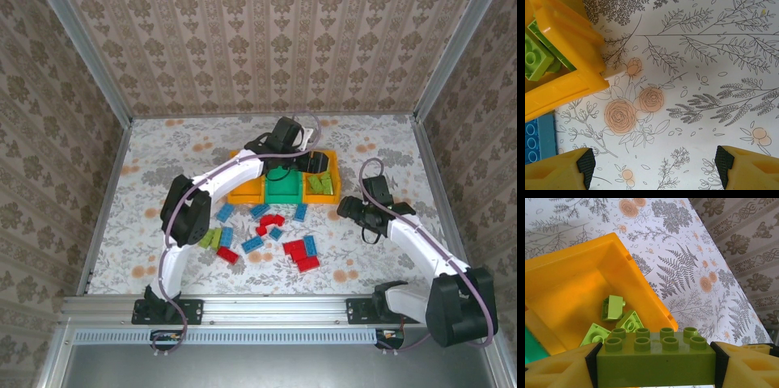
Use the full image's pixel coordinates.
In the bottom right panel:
**Question:** How far is the lime green eight-stud brick near (656,358) from the end effector fingertips?
**Answer:** 0.018 m

